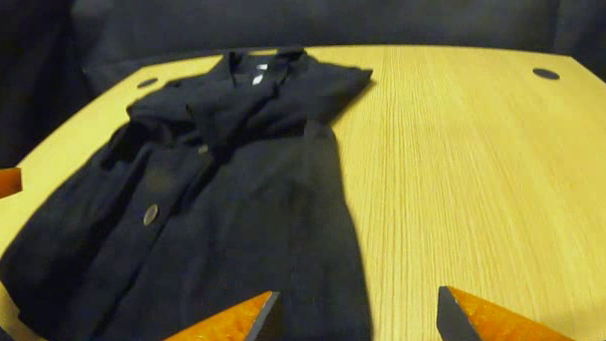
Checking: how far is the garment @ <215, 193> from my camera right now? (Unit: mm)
around 335 mm
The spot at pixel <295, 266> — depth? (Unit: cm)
around 24.2 cm
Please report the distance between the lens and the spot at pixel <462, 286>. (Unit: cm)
around 19.6 cm
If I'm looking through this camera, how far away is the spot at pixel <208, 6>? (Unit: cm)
around 83.4 cm
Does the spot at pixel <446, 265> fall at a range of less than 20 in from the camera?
yes
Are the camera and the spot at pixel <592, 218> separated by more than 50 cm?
no
